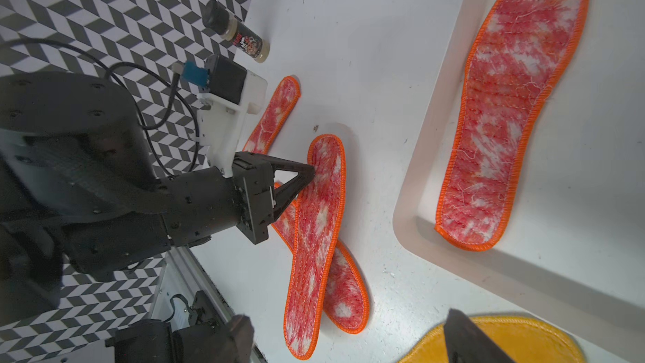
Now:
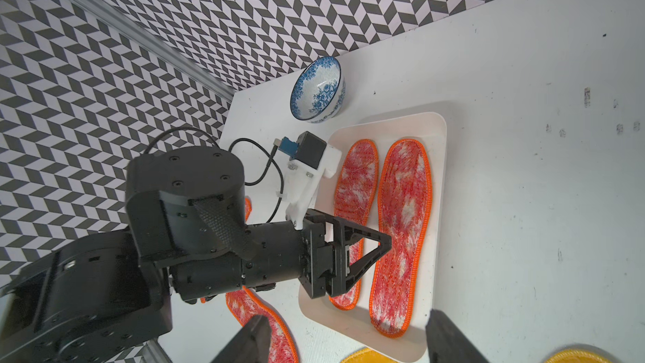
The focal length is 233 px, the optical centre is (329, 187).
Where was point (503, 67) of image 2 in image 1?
out of view
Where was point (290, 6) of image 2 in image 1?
out of view
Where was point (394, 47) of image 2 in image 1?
out of view
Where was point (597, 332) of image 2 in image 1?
out of view
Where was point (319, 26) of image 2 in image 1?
out of view
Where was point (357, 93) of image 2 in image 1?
out of view
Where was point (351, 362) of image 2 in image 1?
hidden
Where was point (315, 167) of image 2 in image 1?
moved
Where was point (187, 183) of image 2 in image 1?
moved
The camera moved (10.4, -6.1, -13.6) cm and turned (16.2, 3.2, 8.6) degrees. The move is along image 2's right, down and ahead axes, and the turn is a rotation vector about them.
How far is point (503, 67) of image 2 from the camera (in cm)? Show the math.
In image 1: out of view, so can't triangulate
Depth by eye ≈ 29.7 cm
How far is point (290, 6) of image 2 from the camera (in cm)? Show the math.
In image 1: out of view, so can't triangulate
Depth by eye ≈ 42.7 cm
